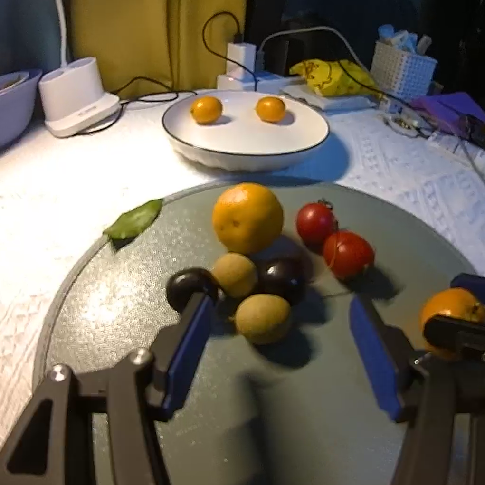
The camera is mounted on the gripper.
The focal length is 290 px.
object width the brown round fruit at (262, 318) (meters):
0.028
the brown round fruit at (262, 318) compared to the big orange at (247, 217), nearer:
brown round fruit
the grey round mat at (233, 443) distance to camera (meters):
0.103
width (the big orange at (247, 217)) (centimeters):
4.3
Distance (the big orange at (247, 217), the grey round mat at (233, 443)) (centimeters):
11.8
